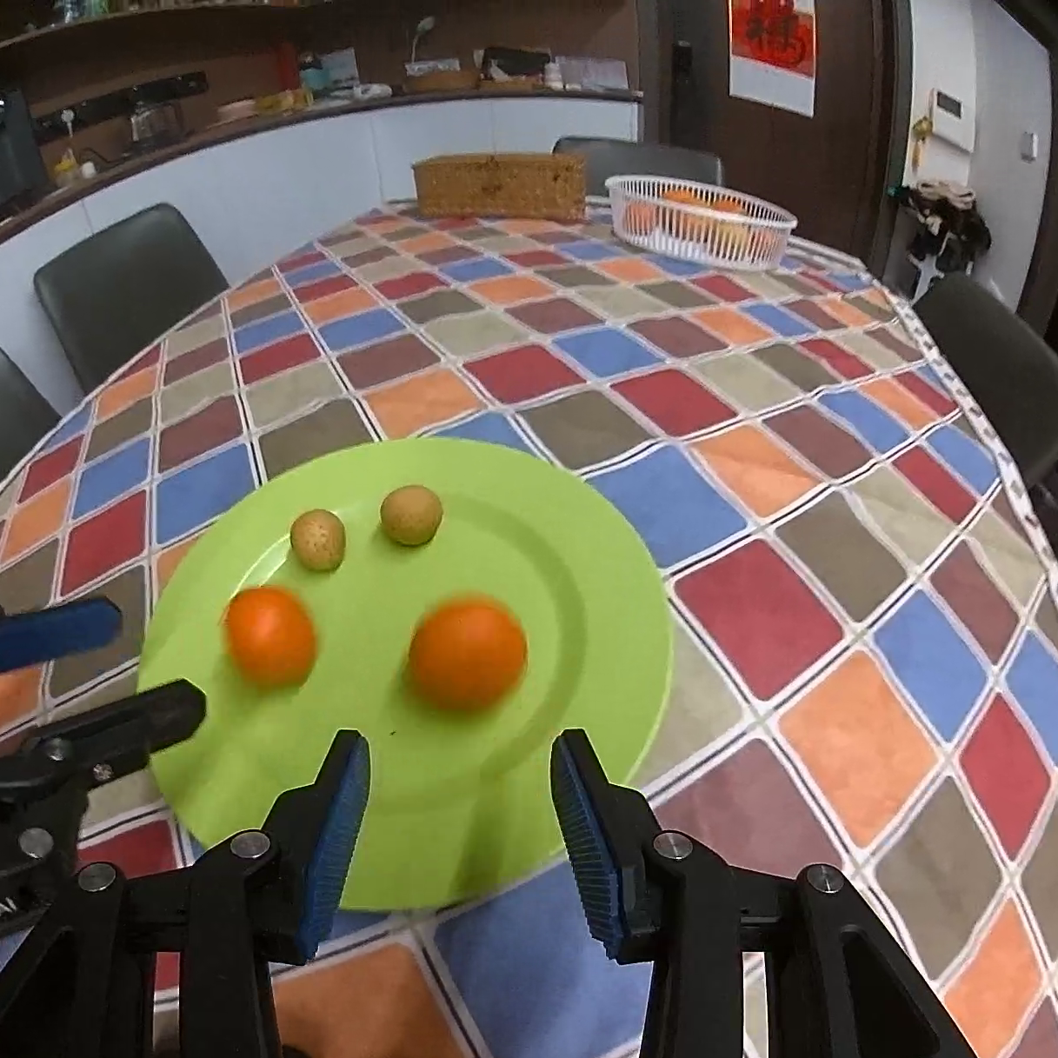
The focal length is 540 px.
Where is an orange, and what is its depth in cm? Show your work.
Pixel: (469, 649)
Endpoints: (409, 652), (526, 652)
Apparent span = 526 - 409 = 117 px
True span ≈ 4.1 cm
Distance from the camera = focal length × true span / apparent span = 540 × 4.1 / 117 = 18.9 cm
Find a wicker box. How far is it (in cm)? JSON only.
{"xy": [531, 186], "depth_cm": 60.7}
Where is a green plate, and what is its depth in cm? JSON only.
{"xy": [459, 818], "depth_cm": 16.6}
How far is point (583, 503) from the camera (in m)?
0.240
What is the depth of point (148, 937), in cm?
6.1
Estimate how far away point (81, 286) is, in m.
0.676
